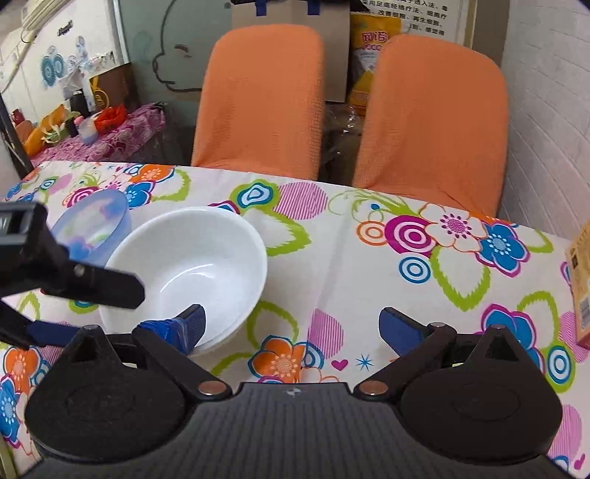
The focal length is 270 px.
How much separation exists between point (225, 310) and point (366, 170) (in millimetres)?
551

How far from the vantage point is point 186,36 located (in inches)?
38.86

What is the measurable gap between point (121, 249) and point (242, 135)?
0.599m

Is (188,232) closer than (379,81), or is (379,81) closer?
(188,232)

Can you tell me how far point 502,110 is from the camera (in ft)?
1.543

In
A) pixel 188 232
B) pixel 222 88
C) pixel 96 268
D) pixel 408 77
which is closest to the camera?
pixel 96 268

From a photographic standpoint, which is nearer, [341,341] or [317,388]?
[317,388]

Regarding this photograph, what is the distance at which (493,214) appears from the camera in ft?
1.908

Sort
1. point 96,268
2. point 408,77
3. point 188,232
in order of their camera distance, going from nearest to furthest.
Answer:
point 96,268 → point 188,232 → point 408,77

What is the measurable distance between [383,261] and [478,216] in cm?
13.8

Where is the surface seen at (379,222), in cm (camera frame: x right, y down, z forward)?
(7.7, -1.8, 24.8)

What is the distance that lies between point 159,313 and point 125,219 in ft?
0.284

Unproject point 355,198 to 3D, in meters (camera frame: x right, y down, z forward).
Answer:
(0.060, -0.044, 0.272)

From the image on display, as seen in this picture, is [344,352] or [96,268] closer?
[96,268]

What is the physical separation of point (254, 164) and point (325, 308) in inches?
23.92

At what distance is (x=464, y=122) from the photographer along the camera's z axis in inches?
20.41

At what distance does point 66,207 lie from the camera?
0.951 ft

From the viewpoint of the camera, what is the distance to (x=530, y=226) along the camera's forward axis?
1.764 feet

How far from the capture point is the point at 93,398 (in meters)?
0.041

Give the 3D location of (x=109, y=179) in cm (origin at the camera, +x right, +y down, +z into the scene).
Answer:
(-27.0, -8.9, 32.3)

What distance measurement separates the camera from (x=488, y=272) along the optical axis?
0.203m

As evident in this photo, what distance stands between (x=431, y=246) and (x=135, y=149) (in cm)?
132.6

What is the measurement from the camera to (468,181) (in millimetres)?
576
